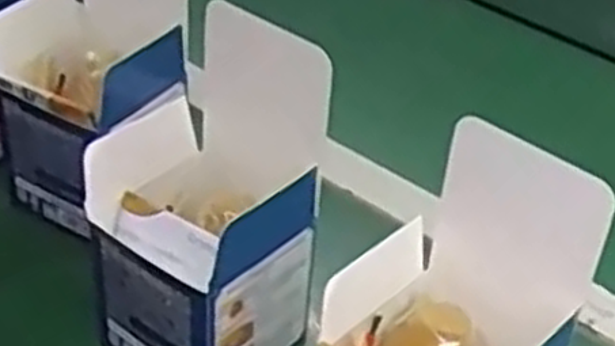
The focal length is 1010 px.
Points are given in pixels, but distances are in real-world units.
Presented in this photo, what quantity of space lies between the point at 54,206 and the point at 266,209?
0.198 m

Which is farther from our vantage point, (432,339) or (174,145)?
(174,145)

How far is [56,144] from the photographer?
60.4 cm

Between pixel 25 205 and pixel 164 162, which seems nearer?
pixel 164 162

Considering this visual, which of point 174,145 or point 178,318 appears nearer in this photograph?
point 178,318

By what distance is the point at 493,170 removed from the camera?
0.441 metres

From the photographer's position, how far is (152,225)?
518mm

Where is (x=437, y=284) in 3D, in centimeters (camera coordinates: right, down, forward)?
(6.3, 5.4, 48.6)

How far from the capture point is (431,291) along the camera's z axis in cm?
48.7

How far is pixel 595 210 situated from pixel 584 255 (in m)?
0.022

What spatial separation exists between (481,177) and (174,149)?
17.9 cm

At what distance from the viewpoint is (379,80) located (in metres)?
1.166

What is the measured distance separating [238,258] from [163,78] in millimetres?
182

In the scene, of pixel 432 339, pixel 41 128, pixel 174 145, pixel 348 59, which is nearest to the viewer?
pixel 432 339

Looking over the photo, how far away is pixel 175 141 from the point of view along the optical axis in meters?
0.547

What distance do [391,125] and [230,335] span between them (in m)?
0.744

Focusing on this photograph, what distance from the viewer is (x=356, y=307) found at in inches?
17.91

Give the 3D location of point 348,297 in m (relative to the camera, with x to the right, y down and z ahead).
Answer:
(0.018, 0.055, 0.448)

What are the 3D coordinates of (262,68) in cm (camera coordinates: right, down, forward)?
(-2.4, -5.6, 55.7)

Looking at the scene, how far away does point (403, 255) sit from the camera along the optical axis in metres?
0.471

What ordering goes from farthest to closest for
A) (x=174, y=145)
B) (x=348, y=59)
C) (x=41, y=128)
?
(x=348, y=59)
(x=41, y=128)
(x=174, y=145)

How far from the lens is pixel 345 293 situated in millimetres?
446

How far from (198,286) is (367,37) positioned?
0.680 metres
